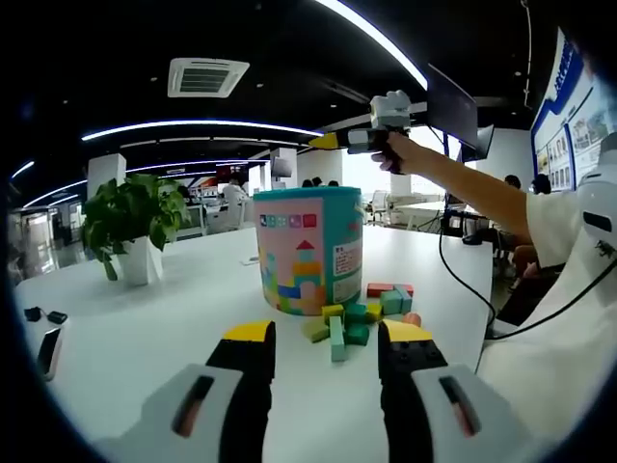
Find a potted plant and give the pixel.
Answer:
(135, 226)

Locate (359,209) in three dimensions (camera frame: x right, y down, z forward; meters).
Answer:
(0.061, -0.041, 0.322)

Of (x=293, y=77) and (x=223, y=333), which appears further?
(x=293, y=77)

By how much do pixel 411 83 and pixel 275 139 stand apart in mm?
4204

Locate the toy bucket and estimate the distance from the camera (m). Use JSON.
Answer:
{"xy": [309, 251], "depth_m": 0.294}

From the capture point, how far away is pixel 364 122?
4638 millimetres

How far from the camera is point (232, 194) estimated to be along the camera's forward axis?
9.029 feet

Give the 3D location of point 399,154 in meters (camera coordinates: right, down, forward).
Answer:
(0.139, -0.142, 0.322)

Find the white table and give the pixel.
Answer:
(145,329)

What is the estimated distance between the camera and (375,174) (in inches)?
204.62

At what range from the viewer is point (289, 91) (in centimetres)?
300.1

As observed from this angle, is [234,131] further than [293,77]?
Yes

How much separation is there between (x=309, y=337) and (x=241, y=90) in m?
3.814

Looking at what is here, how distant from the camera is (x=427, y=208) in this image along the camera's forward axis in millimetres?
2108

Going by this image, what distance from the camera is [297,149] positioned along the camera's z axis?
6.262m

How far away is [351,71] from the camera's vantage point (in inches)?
96.61

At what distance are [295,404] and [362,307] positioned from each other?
0.173 meters

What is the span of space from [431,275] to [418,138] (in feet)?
16.719

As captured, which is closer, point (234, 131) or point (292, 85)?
point (292, 85)

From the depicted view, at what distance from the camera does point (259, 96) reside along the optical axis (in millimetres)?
3049
